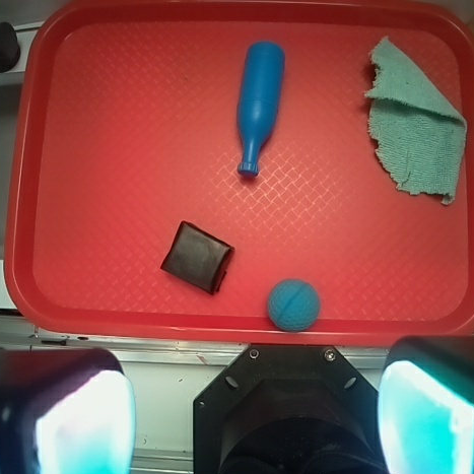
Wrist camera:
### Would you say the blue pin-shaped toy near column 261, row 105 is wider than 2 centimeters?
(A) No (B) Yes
(B)

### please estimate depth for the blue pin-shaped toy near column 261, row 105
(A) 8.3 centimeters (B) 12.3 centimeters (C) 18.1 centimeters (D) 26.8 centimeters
(D)

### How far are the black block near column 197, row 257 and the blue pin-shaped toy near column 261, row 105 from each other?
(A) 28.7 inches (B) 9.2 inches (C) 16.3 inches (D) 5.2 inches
(D)

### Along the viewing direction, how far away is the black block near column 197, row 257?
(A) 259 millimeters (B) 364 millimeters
(A)

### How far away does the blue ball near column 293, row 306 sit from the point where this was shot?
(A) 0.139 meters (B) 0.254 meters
(B)

